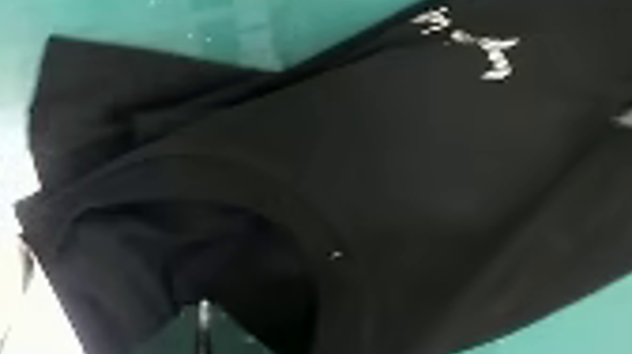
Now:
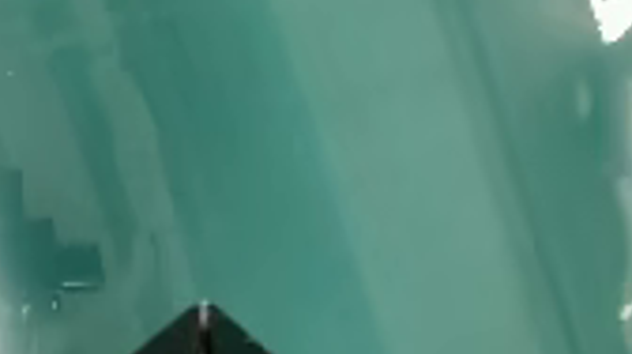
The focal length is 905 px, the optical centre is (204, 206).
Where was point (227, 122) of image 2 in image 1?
[416, 113]
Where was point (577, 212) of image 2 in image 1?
out of view
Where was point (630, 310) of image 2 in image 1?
out of view
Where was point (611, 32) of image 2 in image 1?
out of view
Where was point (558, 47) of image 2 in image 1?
out of view
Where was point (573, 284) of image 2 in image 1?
out of view
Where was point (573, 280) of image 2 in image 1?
out of view
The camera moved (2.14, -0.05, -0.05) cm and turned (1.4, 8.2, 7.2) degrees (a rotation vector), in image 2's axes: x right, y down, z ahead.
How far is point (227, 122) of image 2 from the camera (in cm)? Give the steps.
Match in image 1: (416, 113)
Lens distortion: small
Without the rotation = (416, 113) rotated by (-1.4, -8.2, -7.2) degrees = (271, 120)
Disparity in x = 271 - 227 = 44 px
Pixels from centre = 271 - 204 = 67 px
Depth = (focal length * move right - pixels from centre * move ahead) / disparity = (905 * 2.14 - 67 * (-0.05)) / 44 = (1936.7 - (-3.35)) / 44 = 1940.05 / 44 = 44.1 cm
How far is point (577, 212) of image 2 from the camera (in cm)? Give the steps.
Match in image 1: out of view, so can't triangulate
Depth by eye: about 46.3 cm
